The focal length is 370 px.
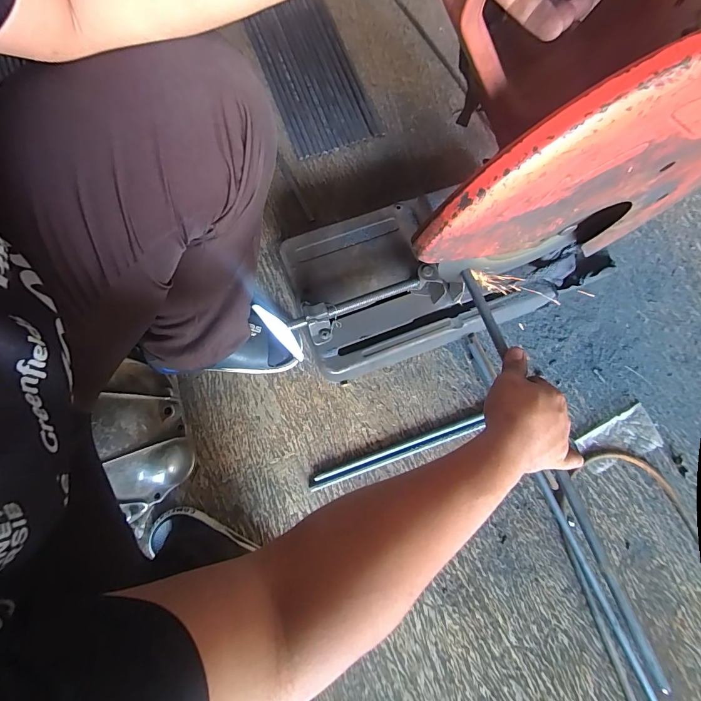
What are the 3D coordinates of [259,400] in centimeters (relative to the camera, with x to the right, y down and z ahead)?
(-15.9, 8.8, 64.3)

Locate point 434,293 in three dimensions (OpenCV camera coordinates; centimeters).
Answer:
(14.1, -9.5, 61.7)

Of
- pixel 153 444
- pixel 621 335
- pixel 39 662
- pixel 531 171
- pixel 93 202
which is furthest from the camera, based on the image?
pixel 621 335

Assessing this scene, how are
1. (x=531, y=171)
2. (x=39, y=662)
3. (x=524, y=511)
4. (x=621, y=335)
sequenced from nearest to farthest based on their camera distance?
1. (x=39, y=662)
2. (x=531, y=171)
3. (x=524, y=511)
4. (x=621, y=335)

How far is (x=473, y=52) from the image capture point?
0.740 feet

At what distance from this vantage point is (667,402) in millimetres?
663

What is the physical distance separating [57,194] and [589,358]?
30.76 inches

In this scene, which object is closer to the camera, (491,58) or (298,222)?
(491,58)

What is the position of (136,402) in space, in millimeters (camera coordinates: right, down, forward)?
(-319, 77, 550)

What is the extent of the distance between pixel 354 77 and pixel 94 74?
66.4 cm

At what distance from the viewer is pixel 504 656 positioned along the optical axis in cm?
56.9

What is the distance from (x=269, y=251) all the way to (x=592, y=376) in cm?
63.9

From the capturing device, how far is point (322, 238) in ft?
2.10

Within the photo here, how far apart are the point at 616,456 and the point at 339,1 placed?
1.08 meters

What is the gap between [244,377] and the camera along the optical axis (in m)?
0.65

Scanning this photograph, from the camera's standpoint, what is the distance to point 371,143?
74.8cm

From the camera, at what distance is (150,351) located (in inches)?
20.49

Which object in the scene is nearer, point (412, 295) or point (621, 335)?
point (412, 295)

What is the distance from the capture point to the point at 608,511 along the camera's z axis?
2.029ft

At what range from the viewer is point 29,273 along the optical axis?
0.864ft

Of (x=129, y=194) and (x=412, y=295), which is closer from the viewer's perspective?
(x=129, y=194)

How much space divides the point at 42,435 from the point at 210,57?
282 millimetres

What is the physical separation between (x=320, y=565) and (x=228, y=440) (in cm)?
42.9
